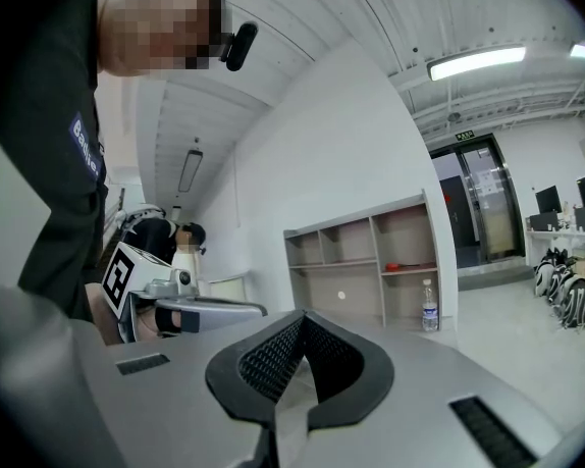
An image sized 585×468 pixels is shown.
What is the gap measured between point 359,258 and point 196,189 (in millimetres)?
3409

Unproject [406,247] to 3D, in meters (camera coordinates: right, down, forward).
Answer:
(0.548, 0.065, 0.628)

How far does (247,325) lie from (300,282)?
39.53 inches

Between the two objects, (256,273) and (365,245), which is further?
(256,273)

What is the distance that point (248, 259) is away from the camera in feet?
5.599

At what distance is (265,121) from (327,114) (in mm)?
897

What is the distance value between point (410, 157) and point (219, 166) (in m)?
2.763

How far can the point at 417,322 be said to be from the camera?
1.712 feet

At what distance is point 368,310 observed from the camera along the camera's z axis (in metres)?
0.768

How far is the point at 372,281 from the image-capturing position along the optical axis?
757mm

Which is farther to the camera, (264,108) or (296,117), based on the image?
(264,108)

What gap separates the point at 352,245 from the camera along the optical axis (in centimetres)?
84.8

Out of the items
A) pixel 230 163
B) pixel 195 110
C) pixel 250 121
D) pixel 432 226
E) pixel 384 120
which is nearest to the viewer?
pixel 432 226

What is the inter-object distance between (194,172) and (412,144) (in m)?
2.507

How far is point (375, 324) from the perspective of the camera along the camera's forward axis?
0.635 meters

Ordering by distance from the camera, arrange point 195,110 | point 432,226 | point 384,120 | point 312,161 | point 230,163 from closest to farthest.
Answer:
point 432,226 < point 384,120 < point 312,161 < point 195,110 < point 230,163

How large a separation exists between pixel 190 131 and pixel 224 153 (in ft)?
2.110

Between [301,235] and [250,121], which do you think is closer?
[301,235]

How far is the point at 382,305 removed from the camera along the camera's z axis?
59.9 centimetres

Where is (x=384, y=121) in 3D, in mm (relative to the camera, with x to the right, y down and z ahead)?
(517, -651, 674)

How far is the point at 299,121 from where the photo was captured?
115.4 cm

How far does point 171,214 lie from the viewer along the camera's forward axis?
11.232ft

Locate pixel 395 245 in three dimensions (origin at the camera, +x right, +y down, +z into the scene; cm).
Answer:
(51.1, 5.6, 66.3)
